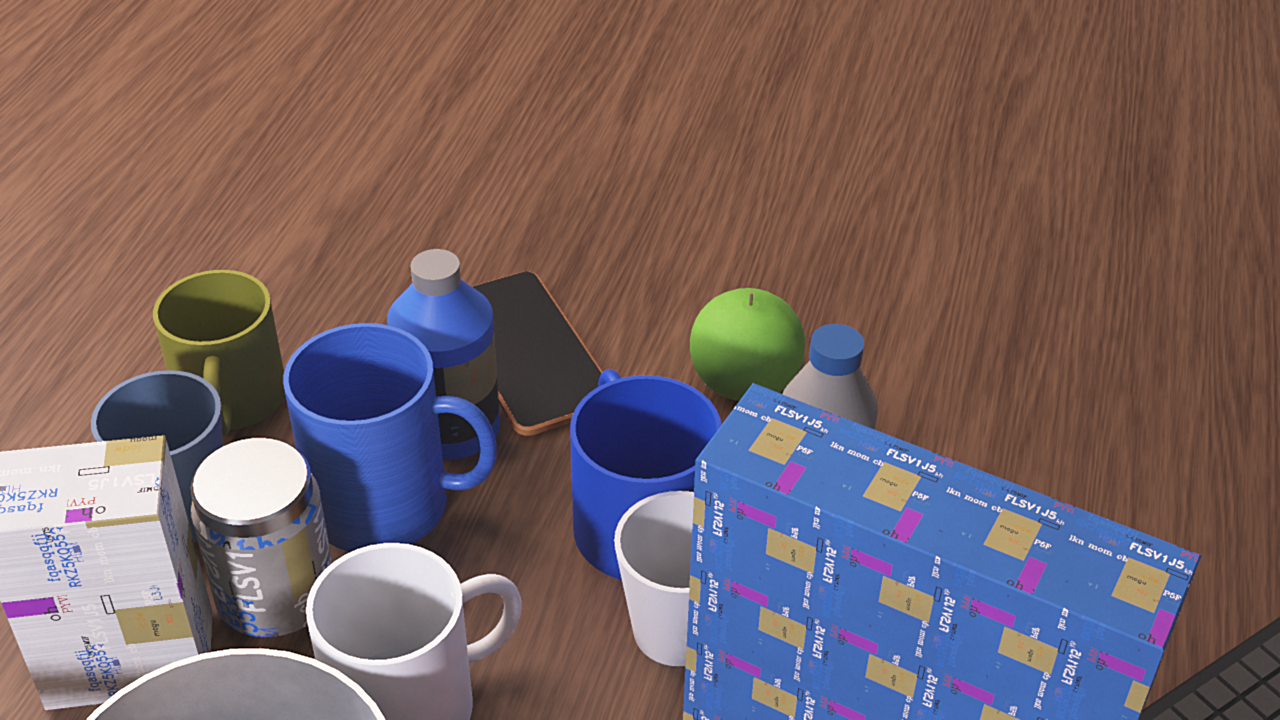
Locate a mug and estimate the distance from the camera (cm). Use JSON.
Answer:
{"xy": [400, 621], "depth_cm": 92.7}

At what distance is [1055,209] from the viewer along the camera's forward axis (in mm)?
1271

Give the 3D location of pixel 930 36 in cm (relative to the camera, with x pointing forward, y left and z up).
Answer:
(146.0, -26.4, 29.4)

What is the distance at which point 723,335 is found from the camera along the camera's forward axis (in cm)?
106.3

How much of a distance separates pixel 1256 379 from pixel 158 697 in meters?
0.762

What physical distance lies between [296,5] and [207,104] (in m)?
0.172

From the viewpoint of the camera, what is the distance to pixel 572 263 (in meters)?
1.216

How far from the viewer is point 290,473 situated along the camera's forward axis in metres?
0.911

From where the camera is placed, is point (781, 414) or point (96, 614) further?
point (96, 614)

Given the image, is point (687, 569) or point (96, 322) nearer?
point (687, 569)

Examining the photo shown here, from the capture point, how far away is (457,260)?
996mm

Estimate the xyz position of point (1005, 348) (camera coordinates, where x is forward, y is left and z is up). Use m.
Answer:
(1.150, -0.262, 0.008)

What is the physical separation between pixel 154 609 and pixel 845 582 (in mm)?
400

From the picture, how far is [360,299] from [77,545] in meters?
0.389

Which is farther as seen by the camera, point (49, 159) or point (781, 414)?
point (49, 159)

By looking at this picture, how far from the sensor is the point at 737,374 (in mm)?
1064

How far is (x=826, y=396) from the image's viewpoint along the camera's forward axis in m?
0.917

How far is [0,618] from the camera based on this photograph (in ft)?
3.161
